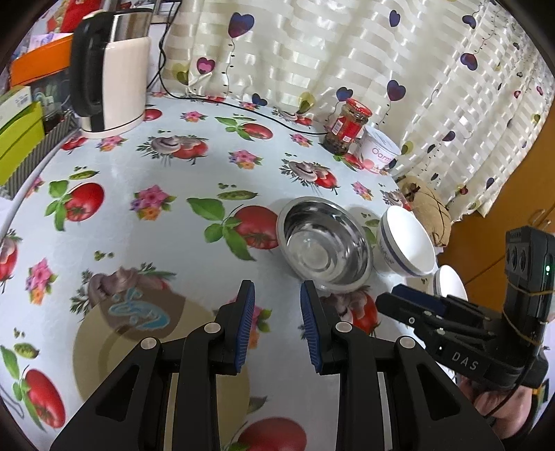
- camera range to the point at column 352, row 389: 0.047 meters
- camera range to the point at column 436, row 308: 0.147 meters
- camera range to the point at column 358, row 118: 0.387 meters
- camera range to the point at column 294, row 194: 0.327 meters
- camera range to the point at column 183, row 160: 0.291 meters
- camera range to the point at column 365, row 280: 0.225 meters
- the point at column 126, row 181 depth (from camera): 0.233 meters
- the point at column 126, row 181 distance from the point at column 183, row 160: 0.095 meters
